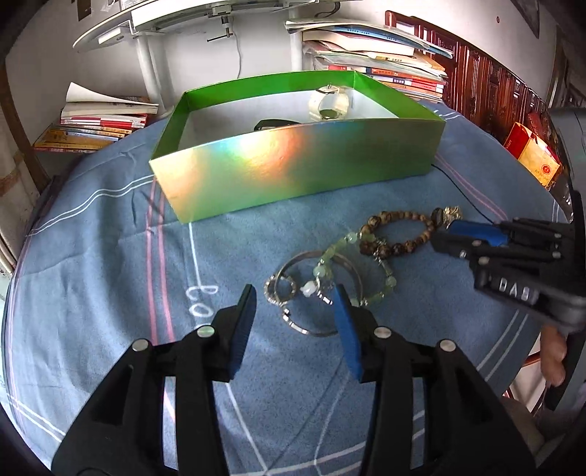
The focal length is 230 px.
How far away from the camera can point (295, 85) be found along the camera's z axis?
0.965 ft

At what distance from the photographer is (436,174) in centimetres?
22.9

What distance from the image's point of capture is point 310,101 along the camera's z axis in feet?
0.871

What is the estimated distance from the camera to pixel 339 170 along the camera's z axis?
19.2 cm

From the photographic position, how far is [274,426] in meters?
0.096

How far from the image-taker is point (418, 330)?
0.418ft

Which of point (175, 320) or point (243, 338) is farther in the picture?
point (175, 320)

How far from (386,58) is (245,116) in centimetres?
29.1

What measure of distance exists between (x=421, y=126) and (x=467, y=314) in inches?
6.69

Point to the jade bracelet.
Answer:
[348,264]

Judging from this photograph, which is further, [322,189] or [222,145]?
[322,189]

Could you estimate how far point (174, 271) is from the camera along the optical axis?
165 mm

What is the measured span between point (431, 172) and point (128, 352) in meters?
0.309

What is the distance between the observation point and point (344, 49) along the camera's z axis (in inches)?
11.79

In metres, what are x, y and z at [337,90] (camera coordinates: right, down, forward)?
(0.061, -0.191, 0.257)

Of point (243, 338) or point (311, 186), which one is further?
point (311, 186)

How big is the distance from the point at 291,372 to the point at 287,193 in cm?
14.4

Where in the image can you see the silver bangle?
[315, 293]

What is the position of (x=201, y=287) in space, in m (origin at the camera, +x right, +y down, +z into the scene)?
(-0.068, 0.041, 0.156)
